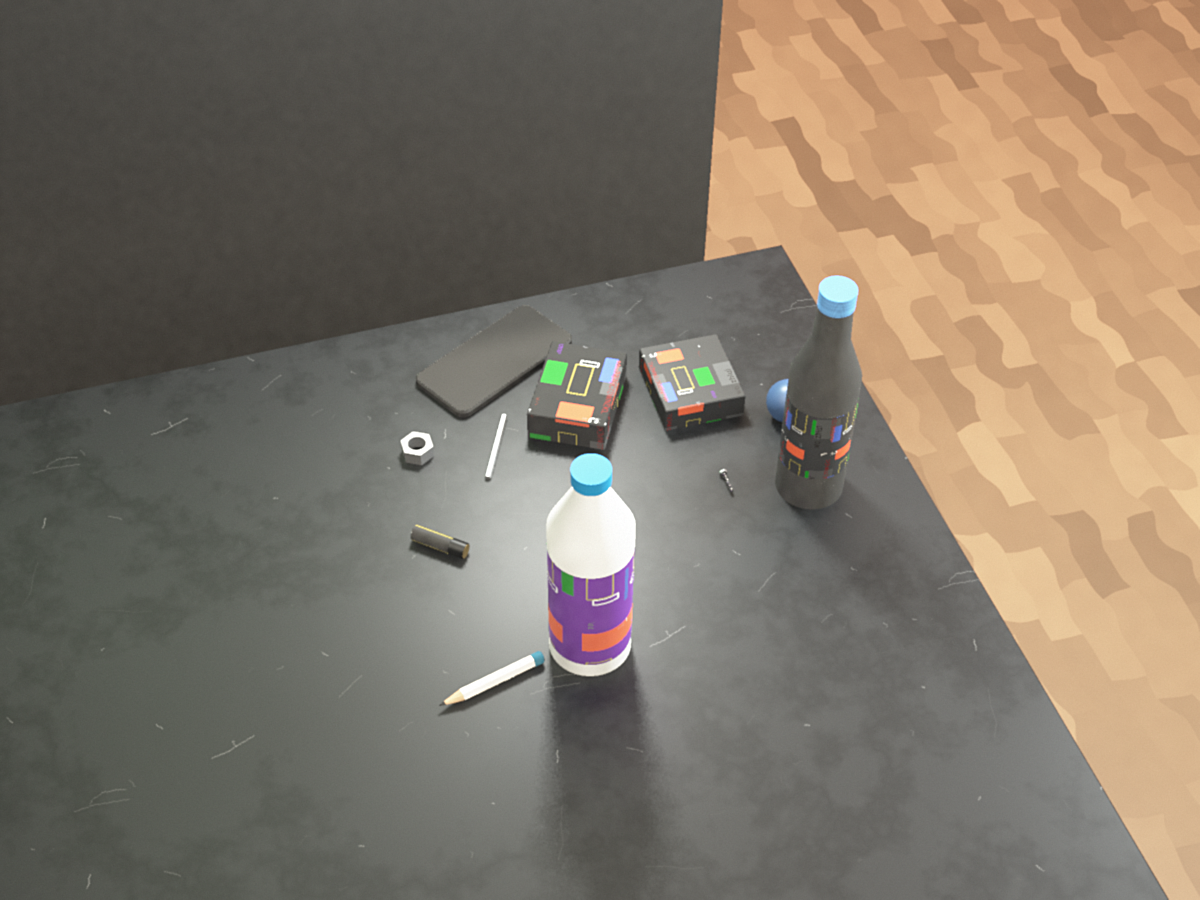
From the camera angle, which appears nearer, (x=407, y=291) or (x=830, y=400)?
(x=830, y=400)

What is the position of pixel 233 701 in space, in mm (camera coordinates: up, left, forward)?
(-199, 289, 1331)

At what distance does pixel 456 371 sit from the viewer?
157.0 centimetres

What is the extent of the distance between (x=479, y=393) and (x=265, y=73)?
39.3 cm

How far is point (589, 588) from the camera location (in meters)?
1.266

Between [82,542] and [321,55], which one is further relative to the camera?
[321,55]

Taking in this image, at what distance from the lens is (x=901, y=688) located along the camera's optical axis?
134.5cm

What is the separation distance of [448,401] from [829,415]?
36.5 cm

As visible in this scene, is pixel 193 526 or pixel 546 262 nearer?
pixel 193 526

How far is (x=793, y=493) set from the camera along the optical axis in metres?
1.463

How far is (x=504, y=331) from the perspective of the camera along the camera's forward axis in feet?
5.273

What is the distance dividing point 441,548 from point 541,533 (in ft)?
0.288

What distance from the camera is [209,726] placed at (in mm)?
1315

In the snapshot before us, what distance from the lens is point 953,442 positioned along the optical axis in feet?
8.820

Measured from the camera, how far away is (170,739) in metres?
1.307

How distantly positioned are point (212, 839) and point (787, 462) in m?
0.562

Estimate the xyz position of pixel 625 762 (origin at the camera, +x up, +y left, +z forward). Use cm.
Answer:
(-24.0, -2.0, 129.7)
